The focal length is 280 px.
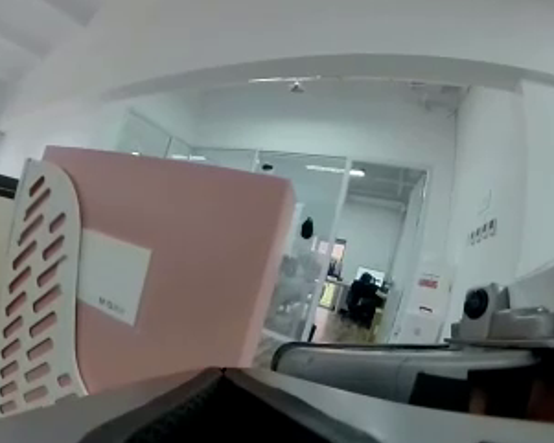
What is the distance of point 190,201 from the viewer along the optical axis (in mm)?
166

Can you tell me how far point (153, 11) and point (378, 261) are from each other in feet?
12.973

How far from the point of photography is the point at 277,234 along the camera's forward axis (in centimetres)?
16.1

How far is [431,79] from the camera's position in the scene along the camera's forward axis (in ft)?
4.756

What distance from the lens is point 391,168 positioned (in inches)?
122.58

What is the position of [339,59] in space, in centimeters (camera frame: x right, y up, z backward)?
(38.6, 93.0, -150.7)

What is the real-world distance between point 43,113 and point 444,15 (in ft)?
14.389

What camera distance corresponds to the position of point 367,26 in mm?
1426

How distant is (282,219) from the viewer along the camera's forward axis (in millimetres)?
164

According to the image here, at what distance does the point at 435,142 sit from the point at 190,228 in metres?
3.433

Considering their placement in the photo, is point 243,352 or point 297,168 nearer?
point 243,352

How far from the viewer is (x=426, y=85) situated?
9.384ft

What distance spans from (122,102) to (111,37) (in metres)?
0.757

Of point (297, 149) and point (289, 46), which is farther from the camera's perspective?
point (297, 149)

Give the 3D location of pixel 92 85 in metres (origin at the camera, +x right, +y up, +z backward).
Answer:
(-1.877, 1.486, -2.360)

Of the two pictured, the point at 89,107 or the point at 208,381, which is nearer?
the point at 208,381

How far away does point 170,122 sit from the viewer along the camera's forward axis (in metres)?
3.527

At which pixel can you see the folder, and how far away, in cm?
(183, 261), 16.1 cm
